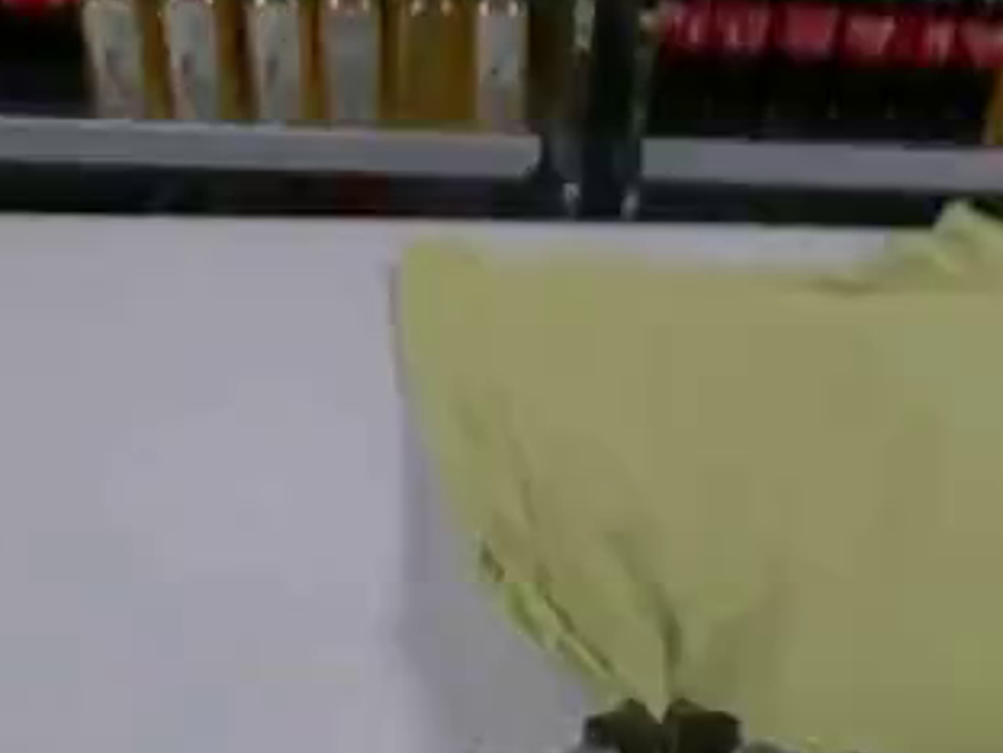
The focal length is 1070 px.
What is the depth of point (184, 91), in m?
1.02
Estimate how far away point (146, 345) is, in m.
0.43
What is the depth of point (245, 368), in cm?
42.7
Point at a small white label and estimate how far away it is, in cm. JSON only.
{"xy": [278, 20], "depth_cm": 101.3}
